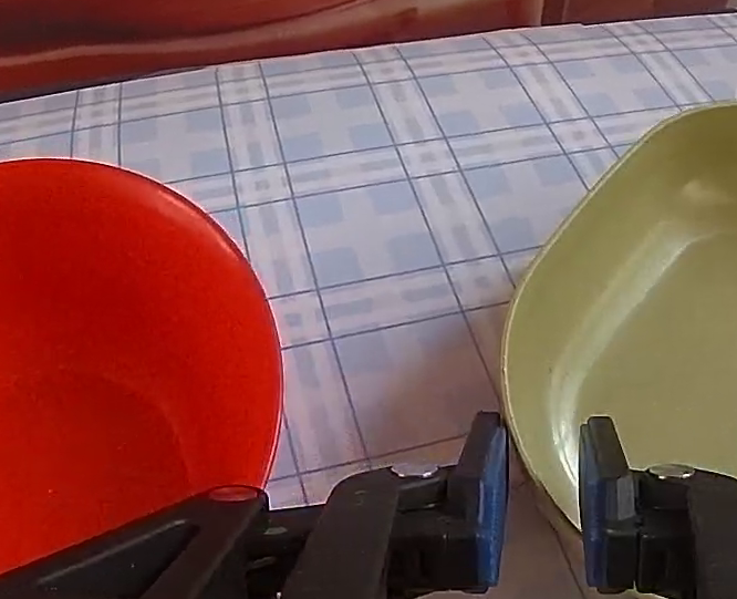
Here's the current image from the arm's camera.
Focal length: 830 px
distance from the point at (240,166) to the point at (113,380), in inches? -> 3 in or so.
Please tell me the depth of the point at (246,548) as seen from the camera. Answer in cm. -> Around 9 cm.
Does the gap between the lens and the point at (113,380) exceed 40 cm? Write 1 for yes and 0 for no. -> 0
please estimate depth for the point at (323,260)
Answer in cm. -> It's roughly 23 cm from the lens.
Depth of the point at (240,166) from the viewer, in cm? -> About 25 cm from the camera.
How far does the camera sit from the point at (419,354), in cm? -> 21 cm from the camera.
